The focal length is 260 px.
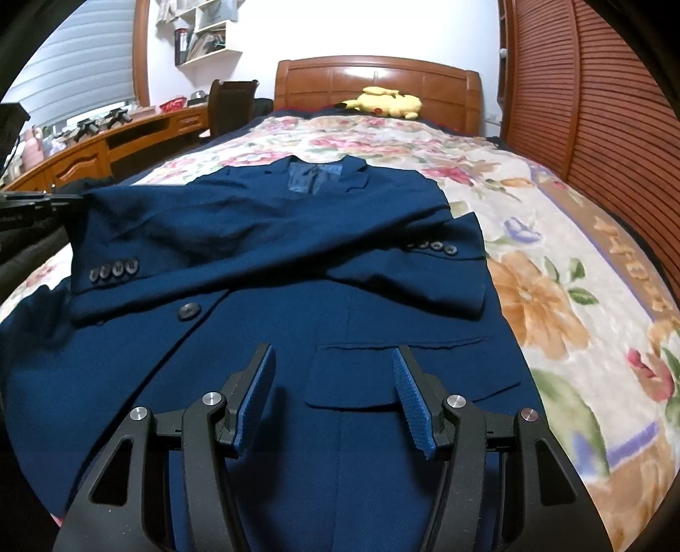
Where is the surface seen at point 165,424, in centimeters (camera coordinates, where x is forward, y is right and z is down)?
(6.2, -5.3, 4.6)

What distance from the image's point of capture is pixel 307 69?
1.404m

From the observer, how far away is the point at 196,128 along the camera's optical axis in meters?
1.406

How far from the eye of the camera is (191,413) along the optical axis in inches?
2.50

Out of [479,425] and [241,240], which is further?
[241,240]

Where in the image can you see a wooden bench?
[106, 140]

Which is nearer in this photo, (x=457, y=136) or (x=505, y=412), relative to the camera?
(x=505, y=412)

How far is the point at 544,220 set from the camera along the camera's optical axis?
340mm

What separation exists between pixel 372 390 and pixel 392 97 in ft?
5.500

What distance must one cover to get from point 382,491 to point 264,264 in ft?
0.568

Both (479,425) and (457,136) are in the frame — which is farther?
(457,136)

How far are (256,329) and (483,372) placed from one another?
0.145 meters

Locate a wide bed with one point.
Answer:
(565, 238)

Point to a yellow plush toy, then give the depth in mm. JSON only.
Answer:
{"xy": [389, 102], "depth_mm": 1257}

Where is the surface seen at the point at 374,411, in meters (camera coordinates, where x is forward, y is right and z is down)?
(0.120, 0.021, 0.066)

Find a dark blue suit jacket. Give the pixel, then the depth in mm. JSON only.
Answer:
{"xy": [298, 323], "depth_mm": 172}

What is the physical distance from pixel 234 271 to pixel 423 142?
41.72 inches

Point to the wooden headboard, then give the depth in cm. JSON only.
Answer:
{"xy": [378, 81], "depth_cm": 134.9}

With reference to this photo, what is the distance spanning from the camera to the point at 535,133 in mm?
792

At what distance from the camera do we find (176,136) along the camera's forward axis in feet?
4.147

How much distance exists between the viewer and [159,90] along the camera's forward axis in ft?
4.167

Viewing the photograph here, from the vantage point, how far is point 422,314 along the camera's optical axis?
0.180 m
